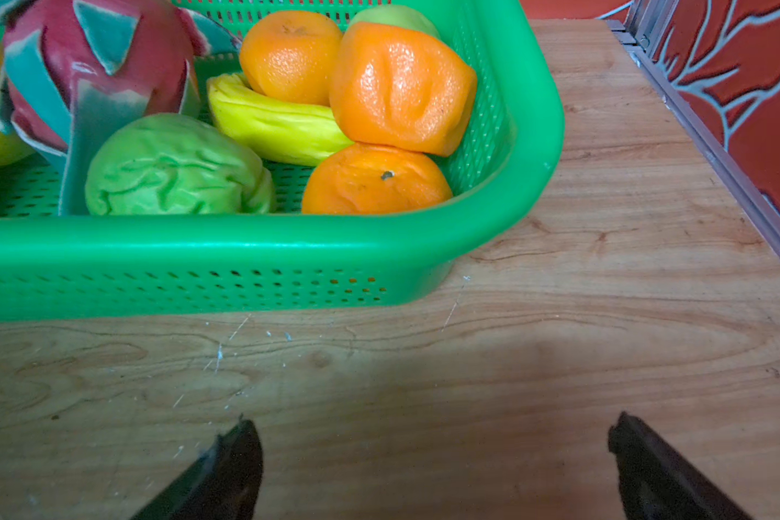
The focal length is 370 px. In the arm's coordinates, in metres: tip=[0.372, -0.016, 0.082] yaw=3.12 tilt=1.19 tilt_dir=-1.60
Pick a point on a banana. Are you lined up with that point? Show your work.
Banana: pixel (270, 128)
Going straight down, the gripper lands at: (438, 489)
Offset right in the image ≈ -0.103 m
Offset up in the image ≈ 0.164 m
Image right, in the arm's axes = (cos(yaw), sin(yaw)) = (cos(3.12), sin(3.12)) = (-1.000, 0.022)
Image up, in the arm's axes = (-sin(yaw), cos(yaw)) = (-0.022, -1.000)
Move = offset right × image right + offset up × image up = -0.103 × (-1.000, 0.022) + 0.164 × (-0.022, -1.000) = (0.099, -0.166) m
Target = tip + move = (0.372, -0.016) + (0.099, -0.166) = (0.471, -0.182) m
Distance to move = √(0.099² + (-0.166)²) = 0.193 m
Lined up (within 0.02 m)? 0.193 ≥ 0.02, so no
